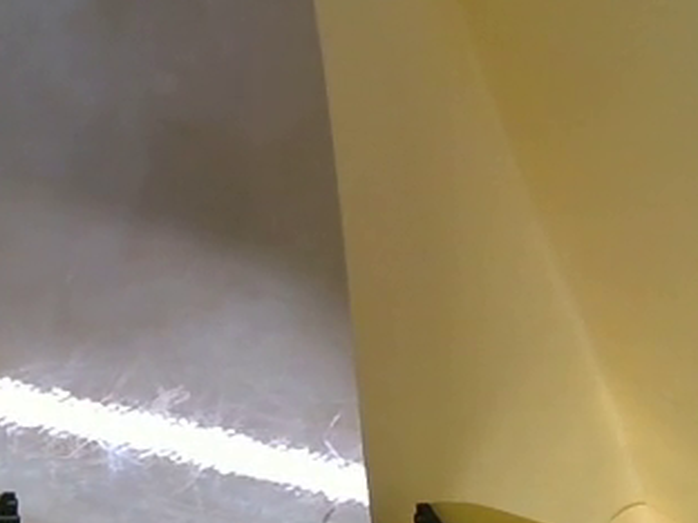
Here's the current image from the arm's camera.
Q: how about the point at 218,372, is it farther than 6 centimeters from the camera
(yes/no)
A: Yes
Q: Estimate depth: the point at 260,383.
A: 13.0 centimeters
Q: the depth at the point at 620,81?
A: 12.6 centimeters
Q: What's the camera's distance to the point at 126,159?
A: 11.5 centimeters
